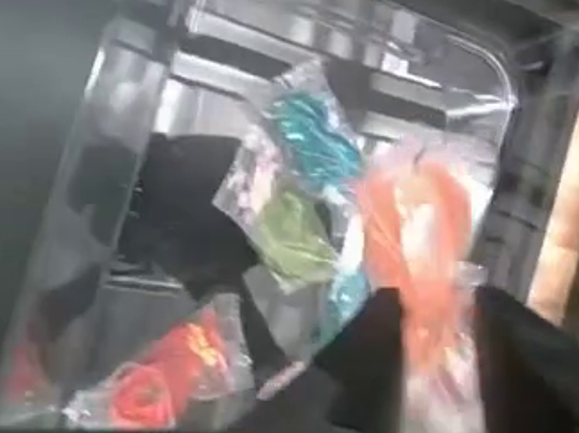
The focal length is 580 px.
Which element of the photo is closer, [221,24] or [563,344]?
[563,344]

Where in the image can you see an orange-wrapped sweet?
[414,238]

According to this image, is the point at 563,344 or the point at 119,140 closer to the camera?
the point at 563,344

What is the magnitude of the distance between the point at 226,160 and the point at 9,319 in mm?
100

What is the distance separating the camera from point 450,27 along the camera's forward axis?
0.806 ft

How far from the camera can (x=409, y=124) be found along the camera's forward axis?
24.6cm

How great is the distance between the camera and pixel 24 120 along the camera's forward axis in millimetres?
232

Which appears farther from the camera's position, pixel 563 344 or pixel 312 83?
pixel 312 83

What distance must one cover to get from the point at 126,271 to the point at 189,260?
0.079ft

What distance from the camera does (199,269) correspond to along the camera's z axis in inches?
9.31

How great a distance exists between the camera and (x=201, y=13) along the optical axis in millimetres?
235

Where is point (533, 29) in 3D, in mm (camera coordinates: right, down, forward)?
(108, -83, 244)

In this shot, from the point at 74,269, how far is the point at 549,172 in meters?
0.201

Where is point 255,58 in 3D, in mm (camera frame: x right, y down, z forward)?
(-12, -62, 232)

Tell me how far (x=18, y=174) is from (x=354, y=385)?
0.657 feet

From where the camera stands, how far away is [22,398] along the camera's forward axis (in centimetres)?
24.1

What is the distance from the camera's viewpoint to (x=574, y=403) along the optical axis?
0.060m

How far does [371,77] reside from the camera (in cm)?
24.3
